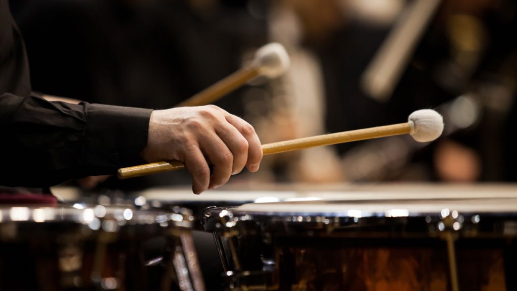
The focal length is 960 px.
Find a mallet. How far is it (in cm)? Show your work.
Position in the image: (414, 127)
Endpoints: (116, 174), (443, 122)
Span in pixels = √((443 − 116)² + (174 − 122)²) = 331 px
Real span ≈ 35.9 cm
Depth = focal length × real span ÷ span in pixels = 960 × 35.9 ÷ 331 = 104.1 cm
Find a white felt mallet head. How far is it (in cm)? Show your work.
Position in the image: (425, 125)
Endpoints: (409, 125), (443, 125)
Span in pixels = 443 − 409 = 34 px
Real span ≈ 3.7 cm
Depth = focal length × real span ÷ span in pixels = 960 × 3.7 ÷ 34 = 104.5 cm
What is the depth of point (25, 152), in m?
1.002
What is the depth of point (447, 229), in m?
0.922
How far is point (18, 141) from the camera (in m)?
0.998
